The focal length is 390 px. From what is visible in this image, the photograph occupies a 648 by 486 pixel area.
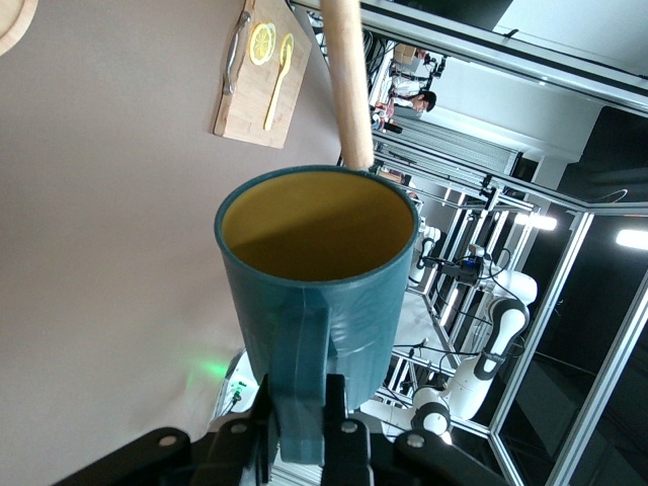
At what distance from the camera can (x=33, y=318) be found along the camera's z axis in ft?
1.241

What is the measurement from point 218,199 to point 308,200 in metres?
0.556

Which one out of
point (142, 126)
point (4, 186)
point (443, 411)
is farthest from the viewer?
point (443, 411)

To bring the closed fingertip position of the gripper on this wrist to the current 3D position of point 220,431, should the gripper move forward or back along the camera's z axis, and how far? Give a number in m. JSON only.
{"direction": "back", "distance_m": 0.049}

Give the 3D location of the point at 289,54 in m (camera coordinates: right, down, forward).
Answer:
(-0.070, -0.354, 0.714)

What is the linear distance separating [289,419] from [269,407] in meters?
0.010

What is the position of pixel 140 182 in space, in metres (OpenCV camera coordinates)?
(-0.223, -0.077, 0.466)

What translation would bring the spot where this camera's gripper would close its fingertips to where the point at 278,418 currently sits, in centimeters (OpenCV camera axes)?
(-0.6, -0.5, -3.5)

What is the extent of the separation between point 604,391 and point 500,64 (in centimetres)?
119.7

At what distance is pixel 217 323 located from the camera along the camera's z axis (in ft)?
3.112

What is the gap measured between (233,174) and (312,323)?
0.647 meters

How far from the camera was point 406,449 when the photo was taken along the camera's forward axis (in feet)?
0.347

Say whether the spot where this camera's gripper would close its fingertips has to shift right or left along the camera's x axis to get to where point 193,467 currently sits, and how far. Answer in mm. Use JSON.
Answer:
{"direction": "left", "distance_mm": 26}

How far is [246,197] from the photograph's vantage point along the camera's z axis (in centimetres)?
16.6

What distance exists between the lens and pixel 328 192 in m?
0.182

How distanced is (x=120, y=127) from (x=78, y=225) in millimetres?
109

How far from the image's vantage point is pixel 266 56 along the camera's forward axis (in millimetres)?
624

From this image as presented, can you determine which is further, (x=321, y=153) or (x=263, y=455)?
(x=321, y=153)

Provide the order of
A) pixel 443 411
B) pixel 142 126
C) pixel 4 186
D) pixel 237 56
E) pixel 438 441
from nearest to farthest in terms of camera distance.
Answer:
pixel 438 441 → pixel 4 186 → pixel 142 126 → pixel 237 56 → pixel 443 411

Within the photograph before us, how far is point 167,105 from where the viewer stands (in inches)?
18.28

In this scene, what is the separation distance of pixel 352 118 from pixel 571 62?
0.561 metres

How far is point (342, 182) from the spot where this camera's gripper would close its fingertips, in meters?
0.095

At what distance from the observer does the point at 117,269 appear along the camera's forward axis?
484mm

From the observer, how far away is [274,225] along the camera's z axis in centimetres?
18.3

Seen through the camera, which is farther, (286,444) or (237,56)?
(237,56)

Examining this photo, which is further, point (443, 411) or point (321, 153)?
point (321, 153)

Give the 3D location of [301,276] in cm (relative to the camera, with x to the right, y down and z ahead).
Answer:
(-1.3, 1.5, 20.4)
